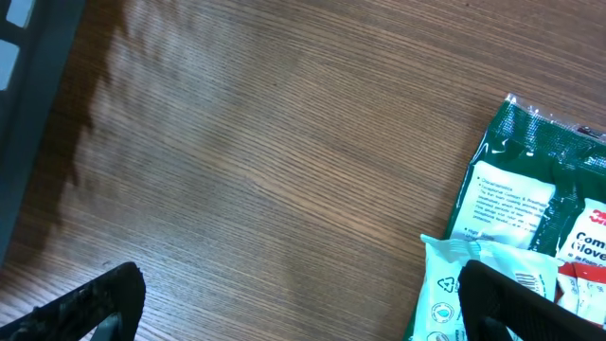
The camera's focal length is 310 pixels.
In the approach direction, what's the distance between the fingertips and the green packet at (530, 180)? 10.7 centimetres
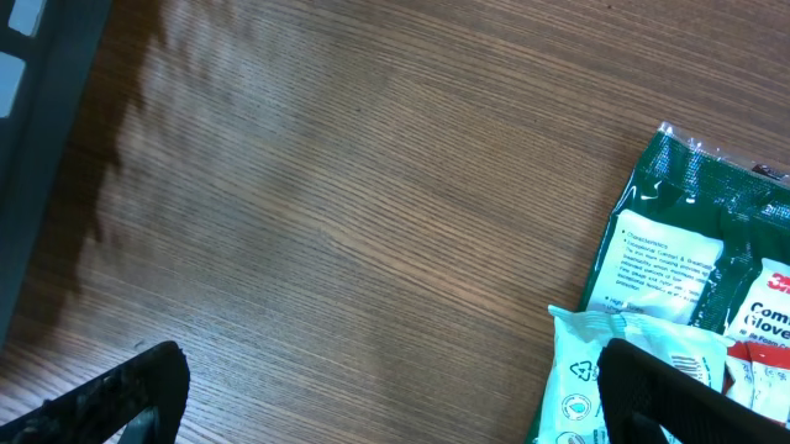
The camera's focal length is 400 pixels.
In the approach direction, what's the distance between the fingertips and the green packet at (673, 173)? 12.3 centimetres
